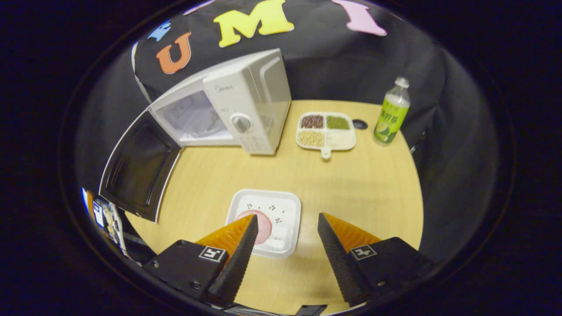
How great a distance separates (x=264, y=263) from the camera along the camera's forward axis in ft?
0.692

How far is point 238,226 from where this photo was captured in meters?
0.113

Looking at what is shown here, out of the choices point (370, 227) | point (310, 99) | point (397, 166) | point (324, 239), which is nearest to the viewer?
point (324, 239)

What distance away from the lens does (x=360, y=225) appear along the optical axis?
0.227 m

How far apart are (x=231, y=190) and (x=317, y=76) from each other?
0.573 meters

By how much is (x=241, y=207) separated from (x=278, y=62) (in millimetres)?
449

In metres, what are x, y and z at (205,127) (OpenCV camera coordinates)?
(-0.284, -0.140, 0.456)

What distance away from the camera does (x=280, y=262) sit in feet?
0.690

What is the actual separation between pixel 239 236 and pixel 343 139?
367 mm

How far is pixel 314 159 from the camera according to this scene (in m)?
0.355

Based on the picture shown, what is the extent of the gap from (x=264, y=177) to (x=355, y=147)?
0.265 metres

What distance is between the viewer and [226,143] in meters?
0.407

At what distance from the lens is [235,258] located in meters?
0.066

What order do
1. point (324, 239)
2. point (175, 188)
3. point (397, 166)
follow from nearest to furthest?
point (324, 239) < point (397, 166) < point (175, 188)

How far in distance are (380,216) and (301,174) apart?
218mm

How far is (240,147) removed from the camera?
1.376ft

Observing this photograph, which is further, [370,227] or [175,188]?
[175,188]

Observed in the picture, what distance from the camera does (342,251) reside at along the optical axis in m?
0.071

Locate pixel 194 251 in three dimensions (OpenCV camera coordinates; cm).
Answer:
(-5.6, 6.5, 5.8)

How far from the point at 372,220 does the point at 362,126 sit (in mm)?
324

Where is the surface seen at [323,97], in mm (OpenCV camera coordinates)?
(188, -327, 558)

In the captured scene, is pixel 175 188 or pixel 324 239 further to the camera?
pixel 175 188

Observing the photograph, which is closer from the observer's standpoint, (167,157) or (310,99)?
(167,157)
